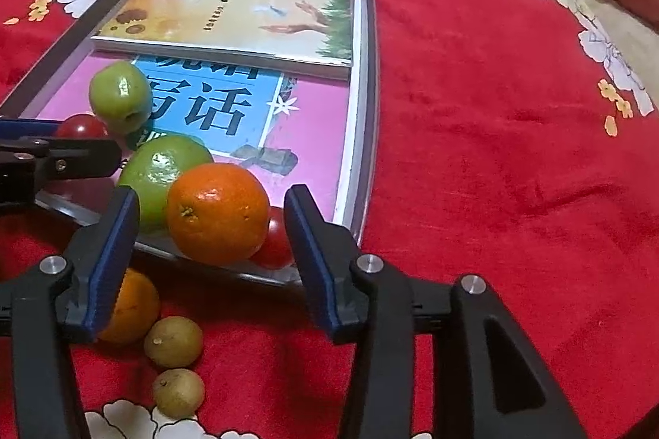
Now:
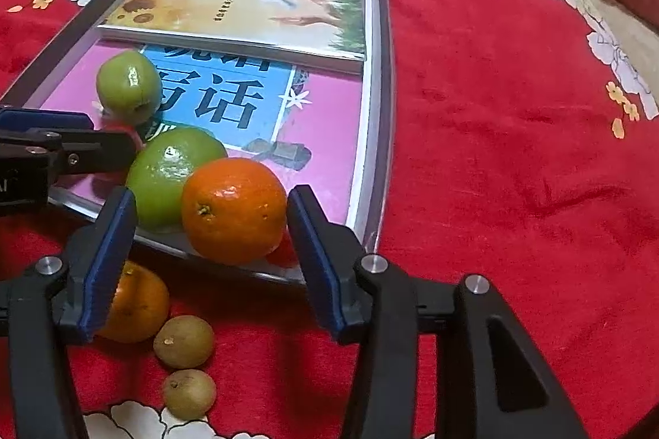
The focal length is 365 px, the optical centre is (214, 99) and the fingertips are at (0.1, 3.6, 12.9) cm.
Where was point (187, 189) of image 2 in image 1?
[172, 193]
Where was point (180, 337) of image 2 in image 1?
[169, 337]
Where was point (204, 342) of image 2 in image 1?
[193, 342]
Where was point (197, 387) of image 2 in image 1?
[185, 386]
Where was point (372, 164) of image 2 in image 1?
[358, 168]
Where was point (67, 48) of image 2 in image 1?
[61, 60]
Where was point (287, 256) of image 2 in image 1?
[272, 257]
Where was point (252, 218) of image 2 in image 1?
[233, 220]
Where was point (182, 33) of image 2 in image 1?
[173, 43]
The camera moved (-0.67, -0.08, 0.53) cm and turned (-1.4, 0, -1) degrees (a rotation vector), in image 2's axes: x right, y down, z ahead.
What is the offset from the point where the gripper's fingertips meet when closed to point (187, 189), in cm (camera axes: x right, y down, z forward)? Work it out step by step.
Match in image 1: (172, 193)
Lens distortion: too large to triangulate
Depth by eye ≈ 12.6 cm
Right of the camera = (x - centre x) * depth / focal length = (187 - 214) * 12.6 / 365 = -0.9 cm
Down from the camera = (y - centre y) * depth / focal length = (189 - 99) * 12.6 / 365 = 3.1 cm
Offset = (right, down, depth) - fingertips = (-0.9, 3.1, 12.6) - (0.1, 3.6, 12.9) = (-1.0, -0.5, -0.3) cm
Between the fingers? yes
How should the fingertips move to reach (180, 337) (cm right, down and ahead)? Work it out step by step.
Match in image 1: (169, 337)
Lens distortion: too large to triangulate
Depth by eye ≈ 12.5 cm
Right of the camera ≈ -1.4 cm
Down from the camera ≈ 9.7 cm
Offset = (right, down, depth) - fingertips = (-1.4, 9.7, 12.5) - (0.1, 3.6, 12.9) = (-1.5, 6.1, -0.4) cm
Between the fingers? no
